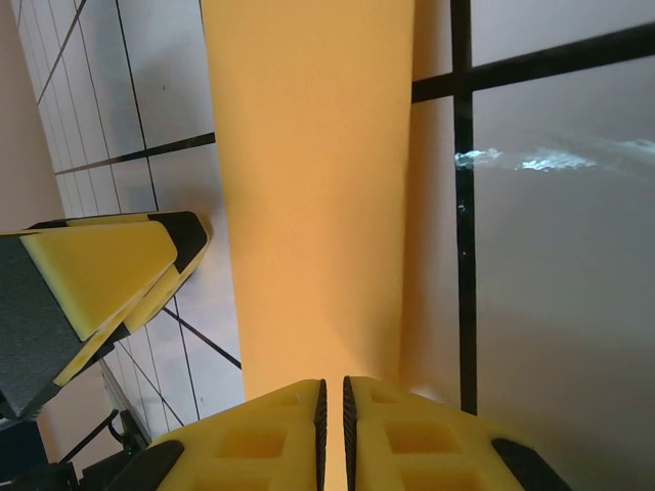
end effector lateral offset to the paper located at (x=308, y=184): 0.7cm left
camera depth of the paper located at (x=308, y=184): 11.0cm
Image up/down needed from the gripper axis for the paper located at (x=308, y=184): up
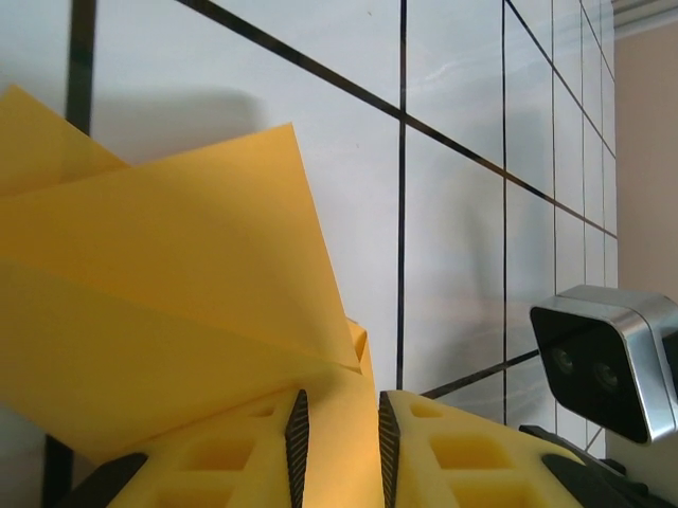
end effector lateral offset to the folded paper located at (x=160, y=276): 3.3cm left
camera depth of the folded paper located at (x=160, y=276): 7.4cm
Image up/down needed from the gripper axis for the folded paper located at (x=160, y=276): up
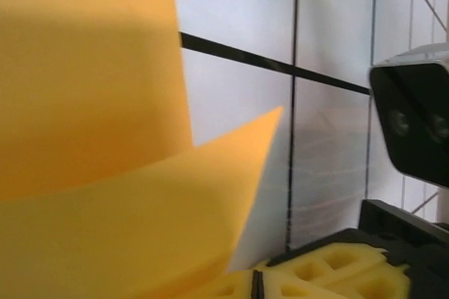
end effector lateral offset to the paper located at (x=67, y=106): 3.8cm left
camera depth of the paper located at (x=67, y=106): 7.7cm
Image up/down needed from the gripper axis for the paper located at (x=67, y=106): up
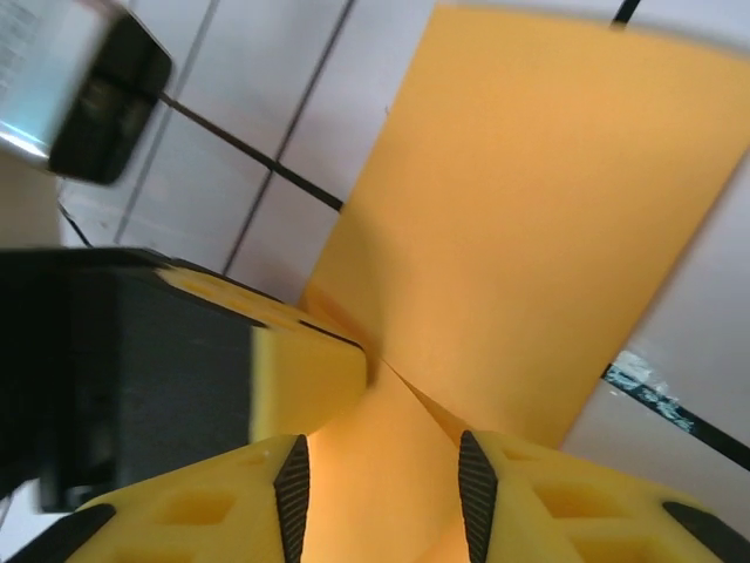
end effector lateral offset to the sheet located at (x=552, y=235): 4.3cm right
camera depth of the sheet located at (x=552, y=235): 11.7cm
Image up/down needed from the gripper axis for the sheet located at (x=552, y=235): up
